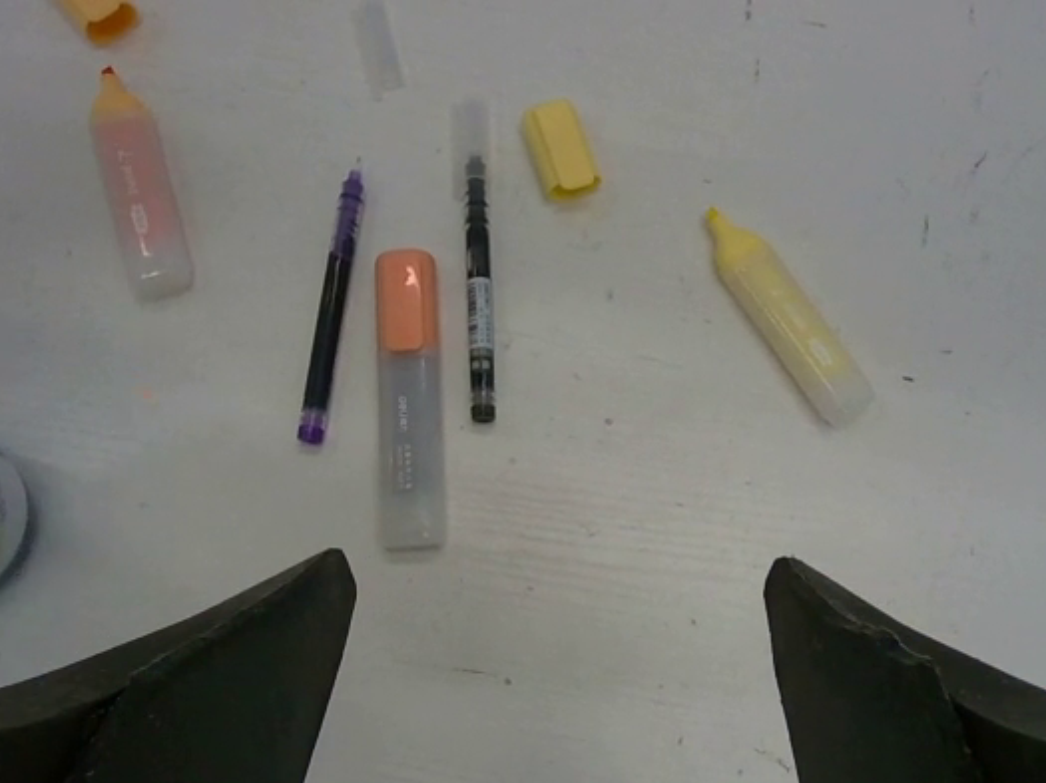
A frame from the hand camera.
How far does the black pen at 479,299 lie from the point of view of this shot?
[A] 16.4 centimetres
[B] 8.7 centimetres
[C] 30.8 centimetres
=> [C] 30.8 centimetres
How long would the yellow highlighter be if I held it up to a ruler?
[A] 10.5 centimetres
[B] 5.0 centimetres
=> [A] 10.5 centimetres
Width of the yellow eraser please.
=> 2.4 centimetres
Can you estimate how wide the orange-capped marker at 407,399 actually is?
=> 2.4 centimetres
What would you say the width of the yellow highlighter is?
[A] 1.2 centimetres
[B] 2.5 centimetres
=> [B] 2.5 centimetres
